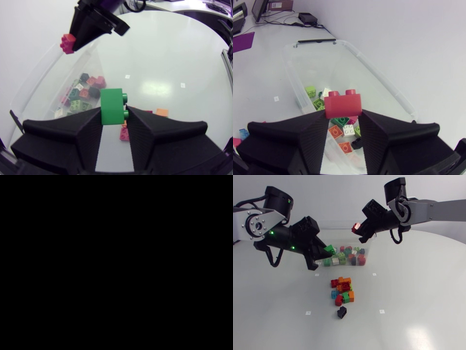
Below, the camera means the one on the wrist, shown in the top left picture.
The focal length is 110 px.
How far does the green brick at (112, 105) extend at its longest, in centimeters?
I'd say 3.0 cm.
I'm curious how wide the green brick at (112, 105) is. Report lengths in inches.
Something like 0.7 in.
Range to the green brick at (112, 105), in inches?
Estimated at 3.5 in.
